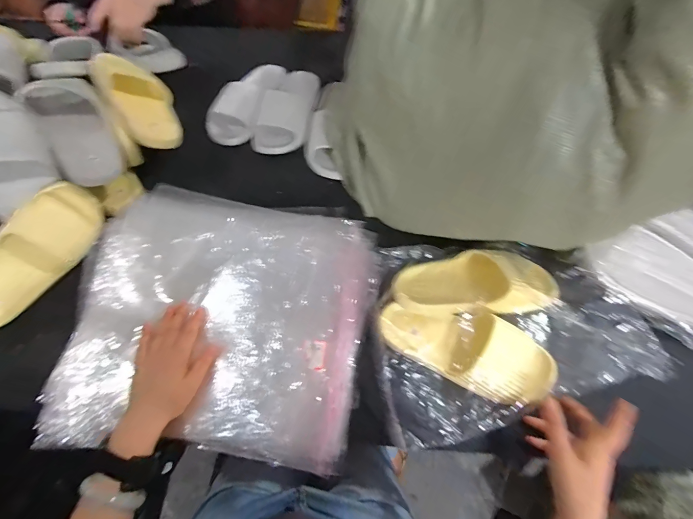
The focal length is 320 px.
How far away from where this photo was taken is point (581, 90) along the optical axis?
0.315 meters

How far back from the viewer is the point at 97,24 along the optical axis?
0.675 m

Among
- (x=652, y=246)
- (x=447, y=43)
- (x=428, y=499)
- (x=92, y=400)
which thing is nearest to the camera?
(x=447, y=43)

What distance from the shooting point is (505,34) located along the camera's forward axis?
1.115ft

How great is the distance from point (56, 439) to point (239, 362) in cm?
21.8

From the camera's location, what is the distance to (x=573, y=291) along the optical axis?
1.575 feet

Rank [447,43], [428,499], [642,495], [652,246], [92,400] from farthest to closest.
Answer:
[428,499], [642,495], [652,246], [92,400], [447,43]

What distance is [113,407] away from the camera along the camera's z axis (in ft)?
1.410

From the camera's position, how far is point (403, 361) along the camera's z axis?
0.434 metres

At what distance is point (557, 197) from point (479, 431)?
30.1 centimetres

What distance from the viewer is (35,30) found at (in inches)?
32.89

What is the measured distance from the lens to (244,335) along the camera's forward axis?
455 millimetres

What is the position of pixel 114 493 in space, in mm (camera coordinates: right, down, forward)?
(-265, 267, 370)

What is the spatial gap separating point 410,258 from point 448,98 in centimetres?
23.0

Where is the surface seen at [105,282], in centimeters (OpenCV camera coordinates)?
(-34.4, 3.2, 46.2)

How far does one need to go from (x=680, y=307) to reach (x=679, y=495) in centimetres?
42.3

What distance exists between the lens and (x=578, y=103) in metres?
0.323

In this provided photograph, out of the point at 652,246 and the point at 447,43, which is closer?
the point at 447,43

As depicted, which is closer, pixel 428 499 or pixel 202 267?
pixel 202 267

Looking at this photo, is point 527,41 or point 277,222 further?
point 277,222

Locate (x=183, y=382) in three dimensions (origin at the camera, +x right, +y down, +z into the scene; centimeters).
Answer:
(-21.9, 16.5, 43.4)

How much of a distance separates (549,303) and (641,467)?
1.661 feet

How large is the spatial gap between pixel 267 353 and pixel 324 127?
44.8 cm
